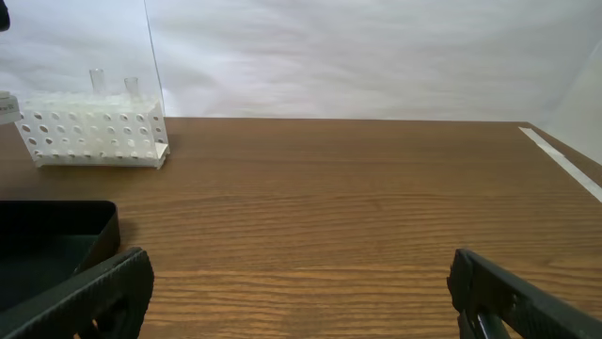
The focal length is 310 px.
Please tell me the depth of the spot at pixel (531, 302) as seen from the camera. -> 6.4 centimetres.
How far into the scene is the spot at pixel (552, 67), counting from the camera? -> 61.0 centimetres.
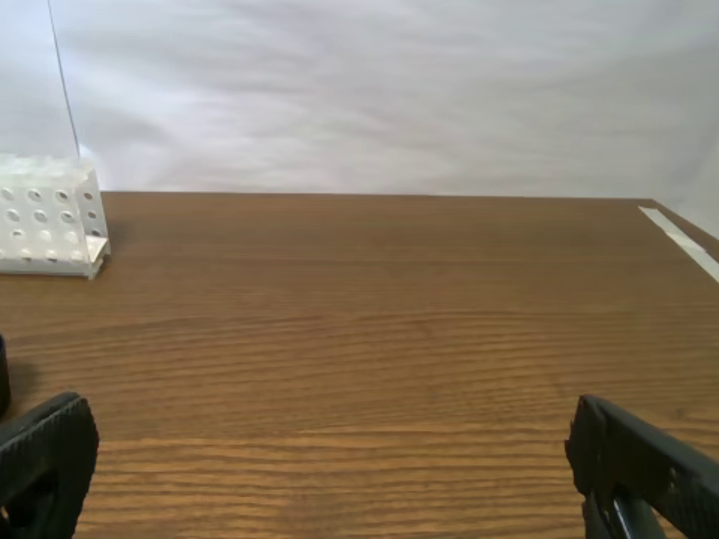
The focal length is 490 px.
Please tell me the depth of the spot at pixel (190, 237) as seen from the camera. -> 50.6 centimetres.
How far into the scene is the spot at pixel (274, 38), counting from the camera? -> 53.0 centimetres.
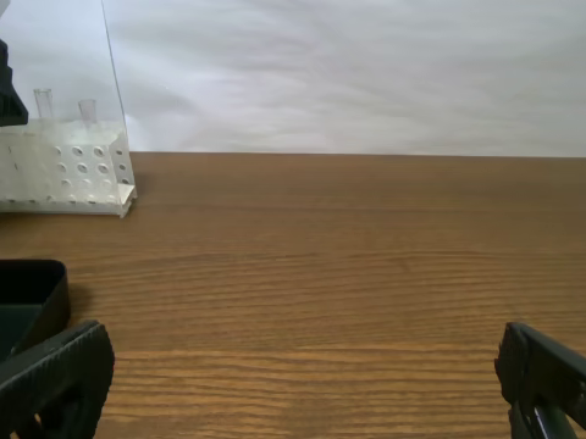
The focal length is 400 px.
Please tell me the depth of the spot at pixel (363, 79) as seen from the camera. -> 57.5 centimetres.
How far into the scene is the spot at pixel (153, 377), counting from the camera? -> 28.3 centimetres.
